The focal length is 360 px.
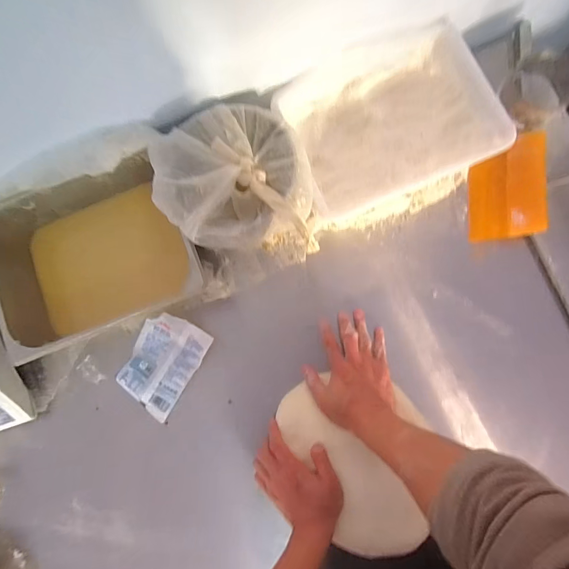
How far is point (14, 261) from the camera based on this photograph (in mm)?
614

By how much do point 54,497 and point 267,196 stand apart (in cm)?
62.2

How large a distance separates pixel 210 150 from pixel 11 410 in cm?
52.9

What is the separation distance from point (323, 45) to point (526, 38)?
35.8 centimetres

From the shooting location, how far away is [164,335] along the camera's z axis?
0.608 meters

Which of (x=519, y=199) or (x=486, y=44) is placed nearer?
(x=519, y=199)

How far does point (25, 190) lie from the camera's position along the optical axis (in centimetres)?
56.2

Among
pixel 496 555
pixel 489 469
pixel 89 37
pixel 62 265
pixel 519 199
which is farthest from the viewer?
pixel 89 37

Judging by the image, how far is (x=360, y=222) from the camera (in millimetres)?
626

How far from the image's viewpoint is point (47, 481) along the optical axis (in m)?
0.623

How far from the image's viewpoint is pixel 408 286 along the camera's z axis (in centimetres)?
61.2

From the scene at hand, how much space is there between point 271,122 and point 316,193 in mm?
125

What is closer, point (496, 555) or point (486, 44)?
point (496, 555)

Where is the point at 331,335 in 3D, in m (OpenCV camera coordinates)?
(0.076, 0.084, 0.582)

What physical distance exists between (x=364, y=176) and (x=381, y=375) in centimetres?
31.8

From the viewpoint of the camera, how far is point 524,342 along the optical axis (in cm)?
58.9

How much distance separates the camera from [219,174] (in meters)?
0.492

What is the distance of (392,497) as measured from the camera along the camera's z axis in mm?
510

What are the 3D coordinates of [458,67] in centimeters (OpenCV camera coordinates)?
(28.1, -34.8, 57.4)

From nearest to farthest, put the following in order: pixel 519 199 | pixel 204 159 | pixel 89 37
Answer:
pixel 204 159, pixel 519 199, pixel 89 37

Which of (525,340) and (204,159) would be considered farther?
(525,340)

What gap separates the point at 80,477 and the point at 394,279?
0.635m

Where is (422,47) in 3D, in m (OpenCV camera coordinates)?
(0.230, -0.395, 0.594)
